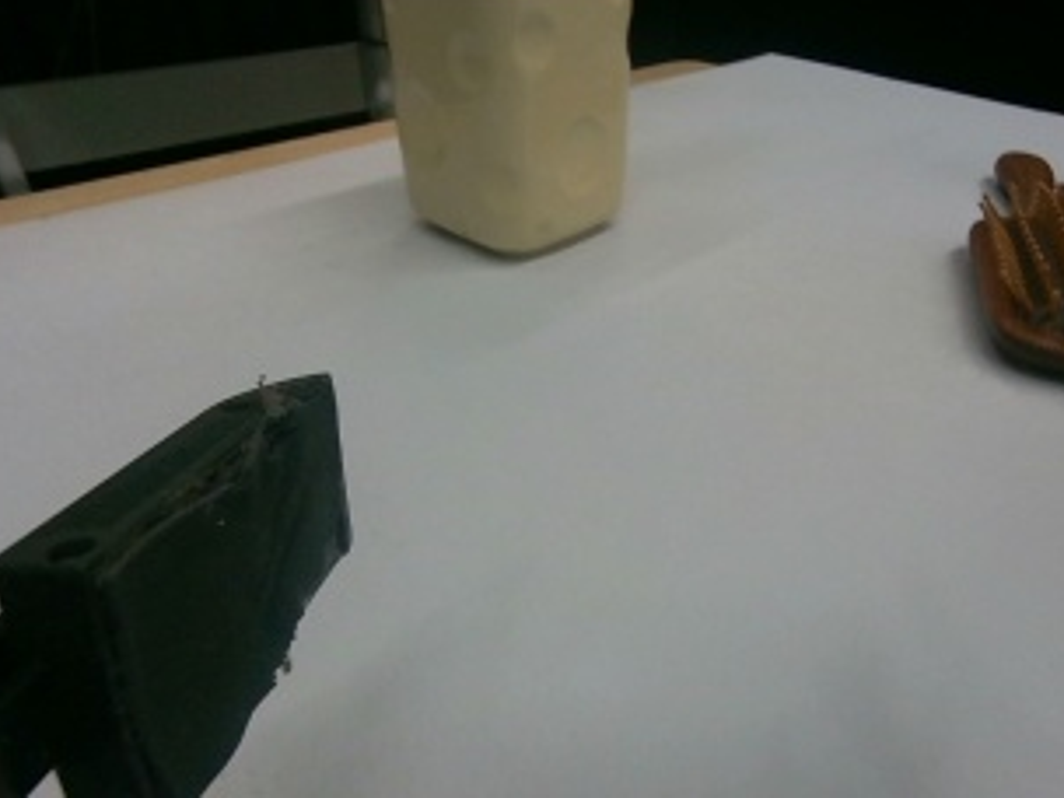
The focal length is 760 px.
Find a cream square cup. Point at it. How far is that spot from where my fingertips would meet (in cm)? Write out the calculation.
Where the fingertips would meet: at (716, 422), depth ≈ 11.2 cm
Cream square cup: at (505, 26), depth ≈ 27.3 cm
Forward = object depth - fingertip depth = 27.3 - 11.2 = 16.1 cm
Right of the fingertips ≈ -6.1 cm
Down from the fingertips ≈ -13.4 cm
Total distance = sqrt(forward^2 + right^2 + down^2) = sqrt(16.1^2 + (-6.1)^2 + (-13.4)^2) = 21.8 cm
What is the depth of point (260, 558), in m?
0.076
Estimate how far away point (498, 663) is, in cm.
16.5
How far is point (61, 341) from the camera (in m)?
0.258
